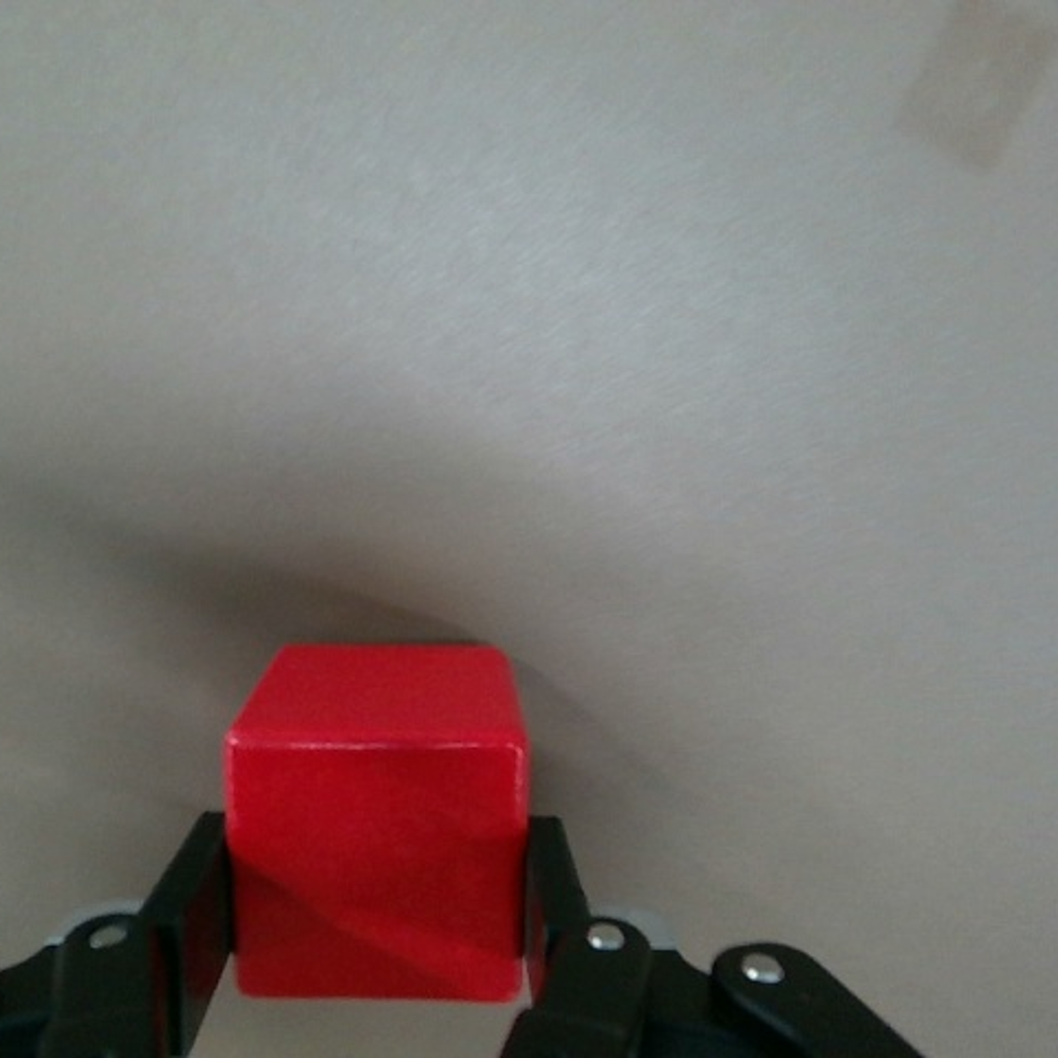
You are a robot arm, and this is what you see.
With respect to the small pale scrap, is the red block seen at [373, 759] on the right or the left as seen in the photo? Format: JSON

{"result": "left"}

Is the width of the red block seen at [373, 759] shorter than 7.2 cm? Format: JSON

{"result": true}

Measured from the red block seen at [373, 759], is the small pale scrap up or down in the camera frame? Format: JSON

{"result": "up"}

